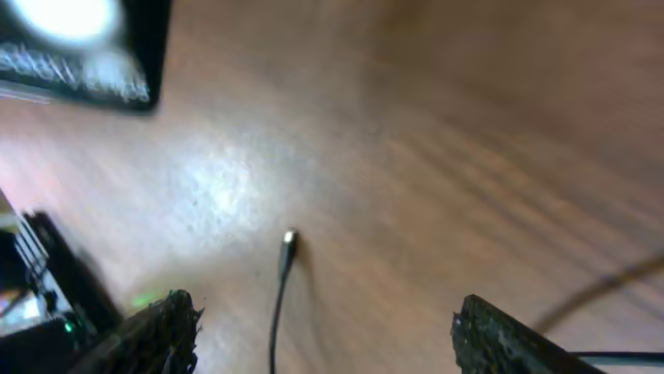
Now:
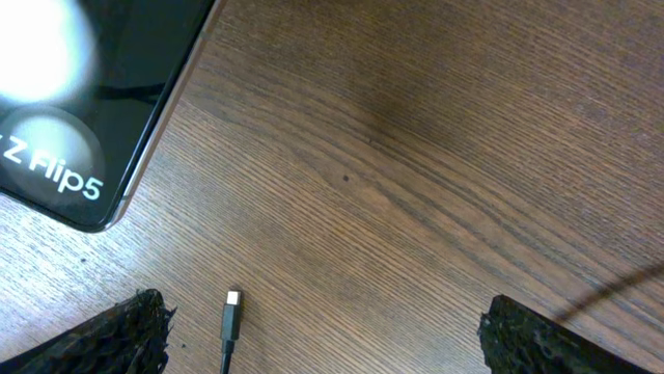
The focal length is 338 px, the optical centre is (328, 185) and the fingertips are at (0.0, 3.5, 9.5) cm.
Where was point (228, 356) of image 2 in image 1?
[283, 284]
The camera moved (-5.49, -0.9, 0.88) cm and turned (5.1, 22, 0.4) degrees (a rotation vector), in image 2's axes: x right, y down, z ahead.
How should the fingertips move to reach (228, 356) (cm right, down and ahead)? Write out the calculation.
In image 1: (283, 284)
Lens distortion: small
With the camera's turn undone = (283, 284) rotated by (-5.1, -22, -0.4) degrees = (133, 336)
Disparity in x = 133 - 228 = -95 px
Pixels from centre = 133 - 328 = -195 px
Depth = (focal length × move right - pixels from centre × move ahead) / disparity = (338 × (-5.49) - (-195) × 0.88) / (-95) = (-1855.62 - (-171.6)) / (-95) = -1684.02 / (-95) = 17.7 cm
Right of the camera = (x - centre x) × depth / focal length = (228 - 328) × 17.7 / 338 = -5.2 cm
Down from the camera = (y - centre y) × depth / focal length = (356 - 185) × 17.7 / 338 = 9.0 cm
Offset = (right, down, depth) - fingertips = (-5.2, 9.0, 17.7) - (0.0, 3.5, 9.5) = (-5.2, 5.5, 8.2) cm
Between the fingers? no
